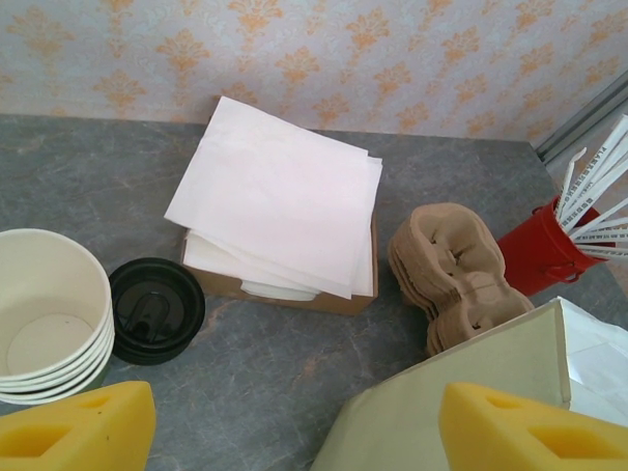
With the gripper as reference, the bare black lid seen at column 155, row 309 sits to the left.
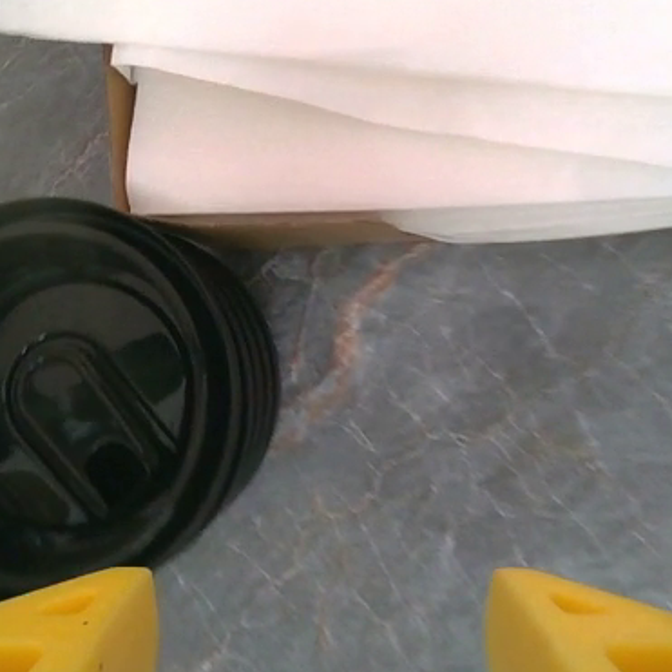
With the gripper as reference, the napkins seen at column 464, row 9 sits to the right.
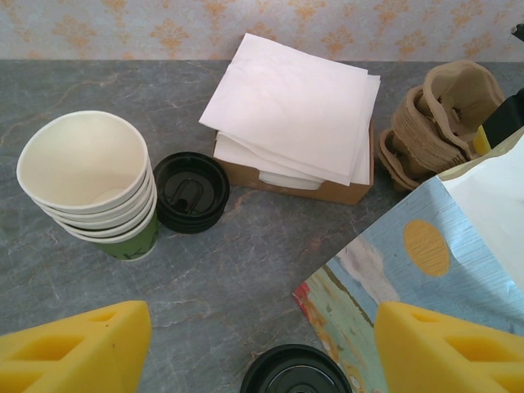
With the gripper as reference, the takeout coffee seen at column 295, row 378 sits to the right.
